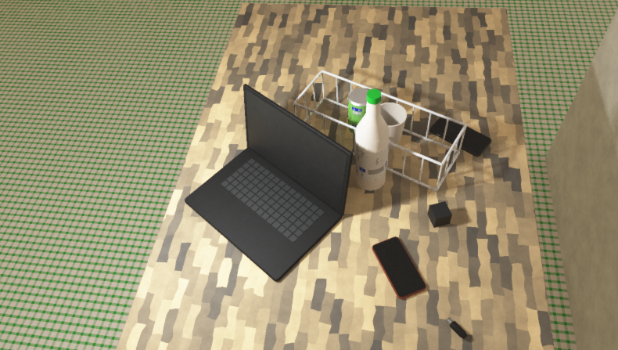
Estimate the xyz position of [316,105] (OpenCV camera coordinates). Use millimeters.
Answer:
(21, -202, 1458)

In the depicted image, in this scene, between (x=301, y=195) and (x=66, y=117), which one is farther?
(x=66, y=117)

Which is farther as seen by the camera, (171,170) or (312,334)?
(171,170)

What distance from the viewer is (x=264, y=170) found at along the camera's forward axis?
52.06 inches

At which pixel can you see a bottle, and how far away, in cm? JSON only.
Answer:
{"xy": [371, 145], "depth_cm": 113.2}

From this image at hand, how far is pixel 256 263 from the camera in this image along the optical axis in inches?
45.79

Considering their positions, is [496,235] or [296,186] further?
[296,186]

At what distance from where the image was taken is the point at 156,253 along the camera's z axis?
3.971ft

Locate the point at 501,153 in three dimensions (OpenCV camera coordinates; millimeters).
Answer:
(501, -55, 1314)

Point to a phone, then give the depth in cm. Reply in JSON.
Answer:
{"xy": [471, 138], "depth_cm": 134.0}

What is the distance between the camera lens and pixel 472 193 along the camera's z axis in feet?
4.092

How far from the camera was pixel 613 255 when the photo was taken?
1.532 m

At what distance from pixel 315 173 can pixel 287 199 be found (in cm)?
11.1

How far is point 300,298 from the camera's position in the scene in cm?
111.6

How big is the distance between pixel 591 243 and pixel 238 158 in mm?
1217

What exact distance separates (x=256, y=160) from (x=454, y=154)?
0.513 m

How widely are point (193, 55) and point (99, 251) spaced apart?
1.261 m

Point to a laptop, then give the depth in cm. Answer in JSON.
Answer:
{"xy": [276, 188], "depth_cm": 128.4}

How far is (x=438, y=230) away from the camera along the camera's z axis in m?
1.193

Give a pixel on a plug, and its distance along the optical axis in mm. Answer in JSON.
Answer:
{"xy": [456, 328], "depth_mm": 1038}

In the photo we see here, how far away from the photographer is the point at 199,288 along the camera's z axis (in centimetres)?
114.7
